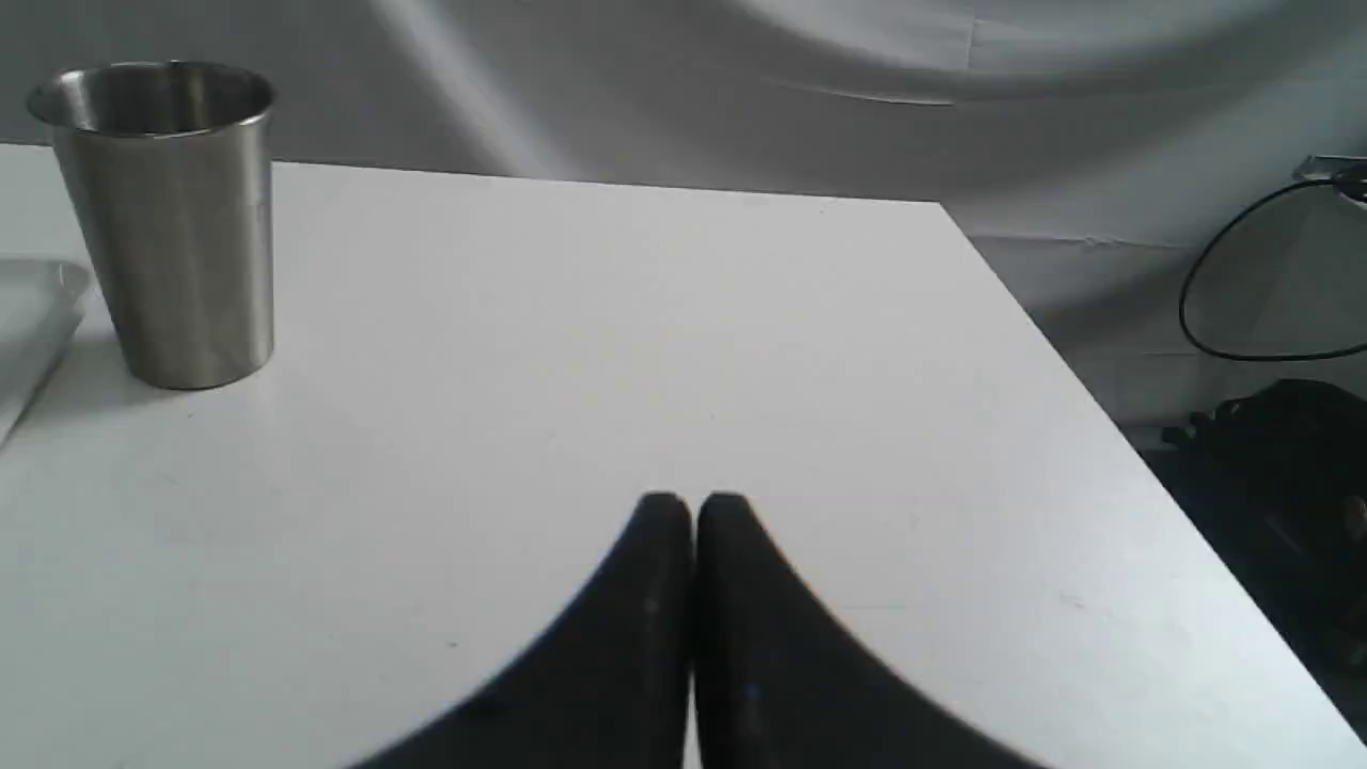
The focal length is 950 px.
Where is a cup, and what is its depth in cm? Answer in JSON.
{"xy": [166, 218], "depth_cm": 37.4}
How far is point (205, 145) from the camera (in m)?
0.36
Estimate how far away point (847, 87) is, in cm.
99.0
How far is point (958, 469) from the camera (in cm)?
45.6
